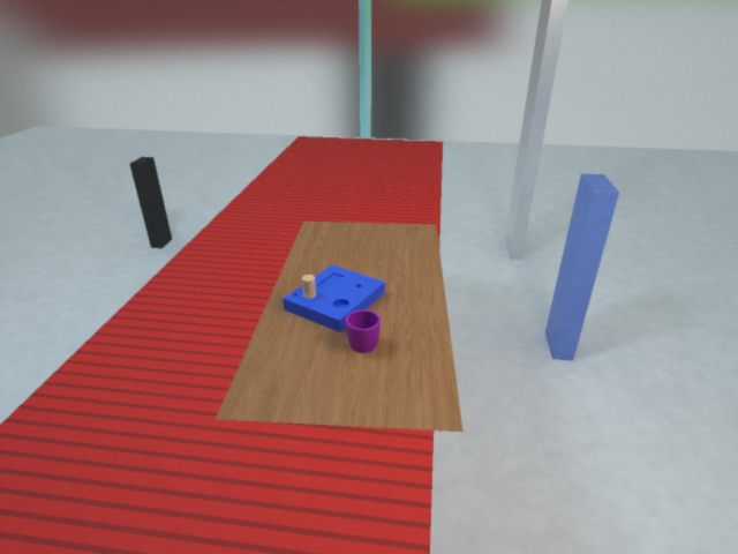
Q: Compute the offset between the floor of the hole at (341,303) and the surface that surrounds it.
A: about 10 mm
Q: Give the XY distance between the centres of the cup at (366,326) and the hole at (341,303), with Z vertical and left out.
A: about 87 mm
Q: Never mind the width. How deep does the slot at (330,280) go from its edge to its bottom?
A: about 4 mm
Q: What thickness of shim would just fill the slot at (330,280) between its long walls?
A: about 24 mm
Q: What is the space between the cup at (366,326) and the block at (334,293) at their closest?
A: about 24 mm
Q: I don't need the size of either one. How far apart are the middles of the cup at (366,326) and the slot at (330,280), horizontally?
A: about 162 mm
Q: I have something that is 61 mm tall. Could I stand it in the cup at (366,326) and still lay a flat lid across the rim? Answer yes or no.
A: no
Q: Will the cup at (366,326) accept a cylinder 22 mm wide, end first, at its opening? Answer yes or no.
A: yes
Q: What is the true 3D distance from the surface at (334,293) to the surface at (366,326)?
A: about 102 mm
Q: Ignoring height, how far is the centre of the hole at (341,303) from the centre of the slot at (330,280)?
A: about 76 mm
